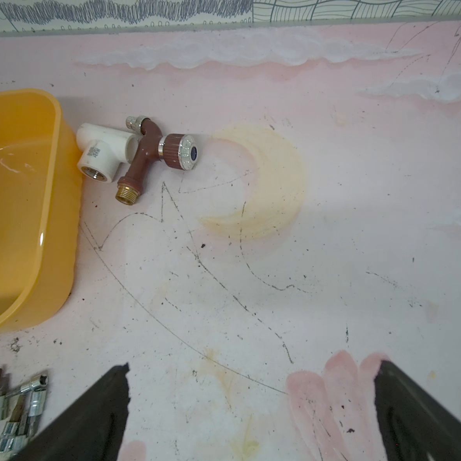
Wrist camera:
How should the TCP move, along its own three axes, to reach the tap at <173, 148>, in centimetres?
left by 8.7cm; up by 3.1cm; forward by 23.4cm
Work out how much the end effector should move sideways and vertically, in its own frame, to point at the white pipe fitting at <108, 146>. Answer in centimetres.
left by 16.3cm; up by 3.2cm
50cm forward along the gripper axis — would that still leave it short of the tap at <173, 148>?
no
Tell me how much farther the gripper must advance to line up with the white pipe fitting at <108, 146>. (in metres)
0.242m
